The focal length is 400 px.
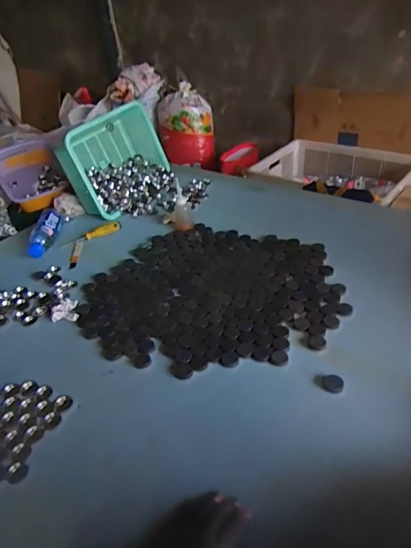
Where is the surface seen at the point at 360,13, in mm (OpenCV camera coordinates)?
(739, -1247, 1952)

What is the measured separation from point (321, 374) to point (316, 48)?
6.530 ft

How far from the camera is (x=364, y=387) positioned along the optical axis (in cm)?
70.5

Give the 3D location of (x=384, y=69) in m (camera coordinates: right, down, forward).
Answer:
(0.885, -1.011, 2.019)

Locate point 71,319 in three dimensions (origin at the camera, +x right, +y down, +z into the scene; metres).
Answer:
(-0.310, 0.106, 0.923)

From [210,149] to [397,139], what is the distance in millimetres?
1172

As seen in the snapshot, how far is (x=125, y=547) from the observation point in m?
0.51

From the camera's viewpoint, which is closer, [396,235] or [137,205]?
[396,235]

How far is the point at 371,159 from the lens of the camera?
2.24 m

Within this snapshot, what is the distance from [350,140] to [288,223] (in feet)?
4.55

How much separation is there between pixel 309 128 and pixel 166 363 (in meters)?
2.02

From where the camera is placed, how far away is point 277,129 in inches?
99.47

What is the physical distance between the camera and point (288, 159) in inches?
97.26

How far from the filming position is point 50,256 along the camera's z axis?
3.778 feet

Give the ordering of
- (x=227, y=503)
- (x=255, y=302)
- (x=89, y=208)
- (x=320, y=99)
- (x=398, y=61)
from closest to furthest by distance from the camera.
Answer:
(x=227, y=503), (x=255, y=302), (x=89, y=208), (x=398, y=61), (x=320, y=99)

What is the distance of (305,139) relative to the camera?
2.42m

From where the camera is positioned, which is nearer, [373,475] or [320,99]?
[373,475]

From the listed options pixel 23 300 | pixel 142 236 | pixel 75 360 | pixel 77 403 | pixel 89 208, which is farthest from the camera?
pixel 89 208

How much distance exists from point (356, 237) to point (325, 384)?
49.8 centimetres

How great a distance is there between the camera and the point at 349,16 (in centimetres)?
198.1

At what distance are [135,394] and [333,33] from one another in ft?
6.87

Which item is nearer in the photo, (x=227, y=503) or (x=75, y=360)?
(x=227, y=503)

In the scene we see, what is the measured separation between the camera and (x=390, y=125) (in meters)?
2.15
